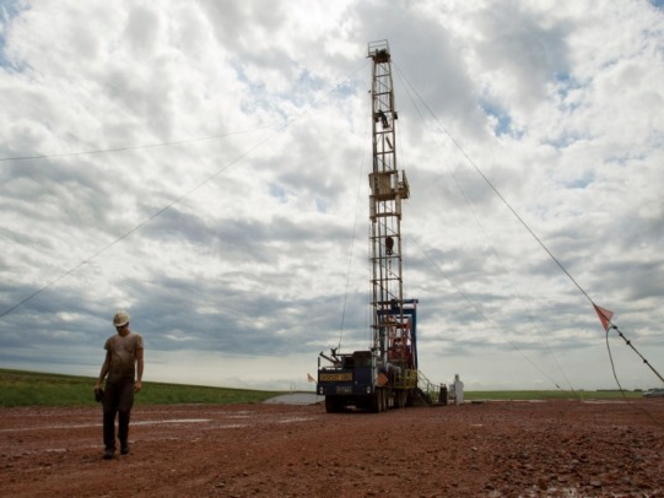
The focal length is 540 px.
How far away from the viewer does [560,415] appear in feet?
66.3

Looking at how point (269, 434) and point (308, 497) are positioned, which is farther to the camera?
point (269, 434)

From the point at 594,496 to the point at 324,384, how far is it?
19.8m

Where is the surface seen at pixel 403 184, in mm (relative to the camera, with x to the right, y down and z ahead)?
(5116, -4629, 38725)

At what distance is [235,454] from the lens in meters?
8.60

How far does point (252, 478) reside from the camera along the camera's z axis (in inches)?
253

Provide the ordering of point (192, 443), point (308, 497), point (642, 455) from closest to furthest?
point (308, 497) < point (642, 455) < point (192, 443)

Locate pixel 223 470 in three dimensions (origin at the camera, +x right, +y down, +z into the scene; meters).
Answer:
(-1.42, 2.92, 7.05)

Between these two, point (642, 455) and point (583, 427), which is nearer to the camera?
point (642, 455)

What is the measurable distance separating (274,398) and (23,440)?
32.8 metres

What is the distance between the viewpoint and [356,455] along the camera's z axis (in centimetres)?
839

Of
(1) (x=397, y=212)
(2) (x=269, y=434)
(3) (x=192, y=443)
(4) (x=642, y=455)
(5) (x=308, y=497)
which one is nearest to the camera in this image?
(5) (x=308, y=497)

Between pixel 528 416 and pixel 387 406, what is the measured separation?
9058 millimetres

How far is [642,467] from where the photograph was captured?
7185 mm

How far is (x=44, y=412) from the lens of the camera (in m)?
19.5

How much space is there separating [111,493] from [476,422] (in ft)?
40.6

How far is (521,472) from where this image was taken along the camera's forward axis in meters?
6.85

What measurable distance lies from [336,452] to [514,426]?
716 cm

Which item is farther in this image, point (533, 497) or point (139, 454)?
point (139, 454)

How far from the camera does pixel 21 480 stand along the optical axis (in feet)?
20.6

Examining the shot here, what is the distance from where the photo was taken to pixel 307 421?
57.9ft

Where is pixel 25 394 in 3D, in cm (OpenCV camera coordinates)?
(-1509, 716, 2623)

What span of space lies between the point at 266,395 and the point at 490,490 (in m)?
45.9
